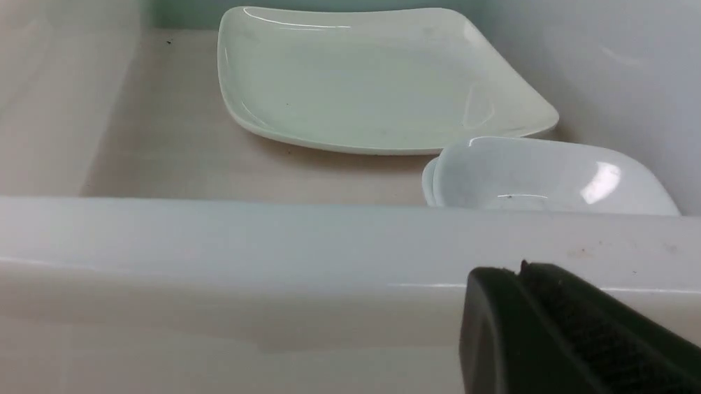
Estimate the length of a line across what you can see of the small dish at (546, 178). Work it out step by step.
Physical size ≈ 12.9 cm
Edge pixels: (424, 171), (658, 178)
Apparent size = √((658 − 424)² + (178 − 171)²) = 234 px
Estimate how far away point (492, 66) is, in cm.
54.8
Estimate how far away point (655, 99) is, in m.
0.363
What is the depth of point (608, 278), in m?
0.139
